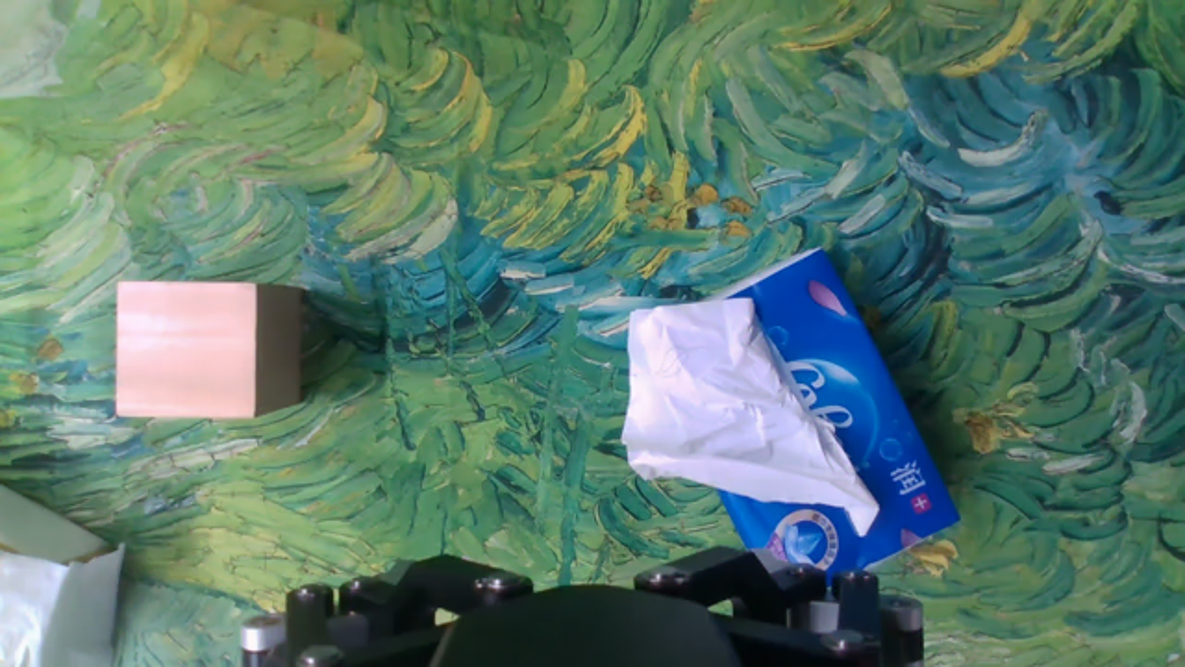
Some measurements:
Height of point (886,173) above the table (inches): 0.0
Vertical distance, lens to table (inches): 16.6
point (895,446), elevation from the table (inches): 1.7
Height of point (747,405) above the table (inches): 2.1
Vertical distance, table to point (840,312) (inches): 1.7
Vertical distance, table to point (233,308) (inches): 2.3
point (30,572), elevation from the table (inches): 2.1
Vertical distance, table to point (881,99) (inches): 0.0
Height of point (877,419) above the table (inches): 1.8
